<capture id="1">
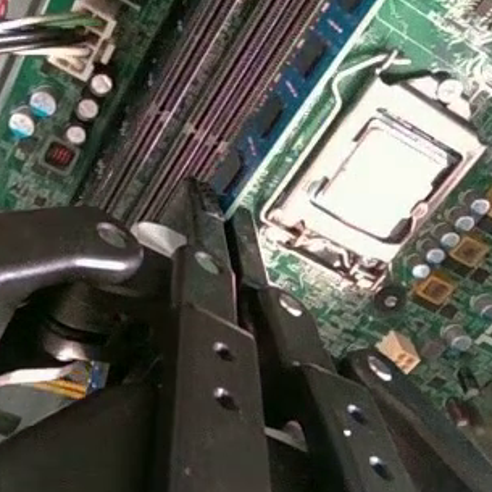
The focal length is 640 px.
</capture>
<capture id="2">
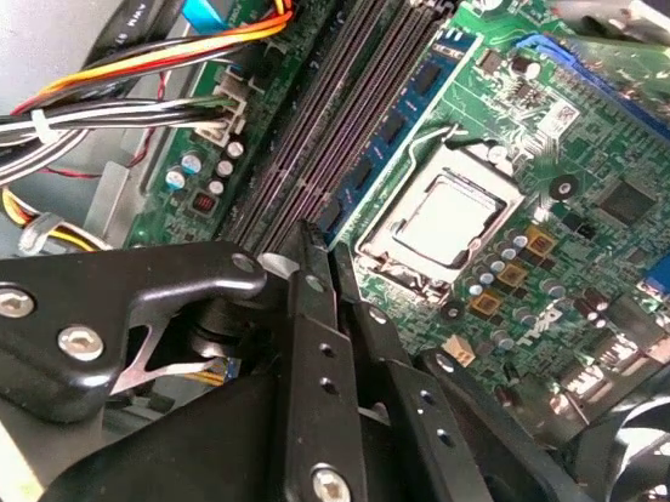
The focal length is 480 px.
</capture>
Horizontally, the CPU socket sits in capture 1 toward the right.
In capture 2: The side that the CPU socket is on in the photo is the right.
